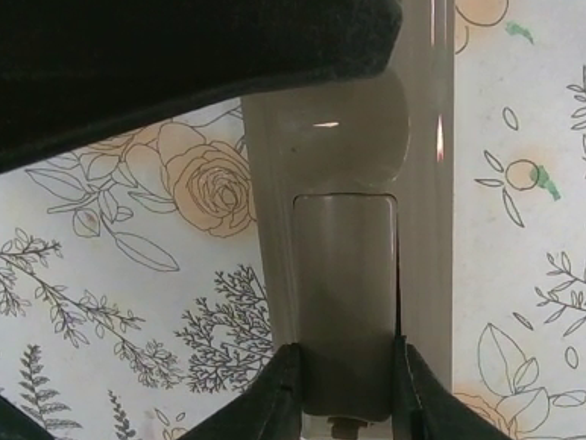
<question>Check which of pixel (448,419) and pixel (562,128) is farther from the camera.
A) pixel (562,128)
B) pixel (448,419)</question>
<answer>A</answer>
<question>distance camera pixel (301,70)
A) 0.17 m
B) 0.09 m</question>
<answer>B</answer>
<question>Now find how far pixel (225,108) is from pixel (410,232).
A) 0.06 m
B) 0.04 m
C) 0.03 m</question>
<answer>A</answer>
<question>How much distance lies between pixel (431,351) and pixel (562,128), point to point?
A) 0.07 m
B) 0.11 m
C) 0.18 m
D) 0.29 m</question>
<answer>A</answer>
<question>Now find how far pixel (324,275) is from pixel (301,70).
A) 0.06 m
B) 0.04 m</question>
<answer>A</answer>
<question>Give the depth of pixel (410,232) relative to the camera.
A) 0.14 m
B) 0.37 m
C) 0.23 m</question>
<answer>A</answer>
<question>If I'm looking through this camera, how far away is pixel (431,351)?
A) 0.23 m
B) 0.16 m</question>
<answer>B</answer>
<question>Estimate depth: pixel (225,108).
A) 0.02 m
B) 0.16 m
C) 0.08 m
D) 0.04 m</question>
<answer>B</answer>
